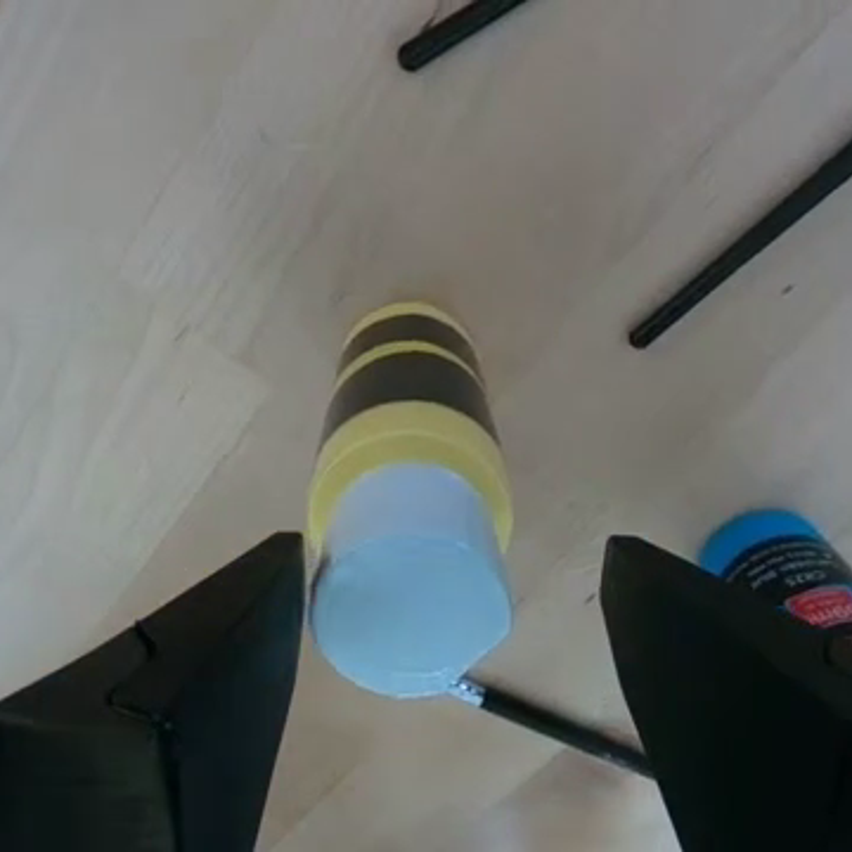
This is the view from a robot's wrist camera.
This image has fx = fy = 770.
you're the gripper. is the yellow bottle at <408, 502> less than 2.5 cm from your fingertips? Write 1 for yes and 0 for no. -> 1
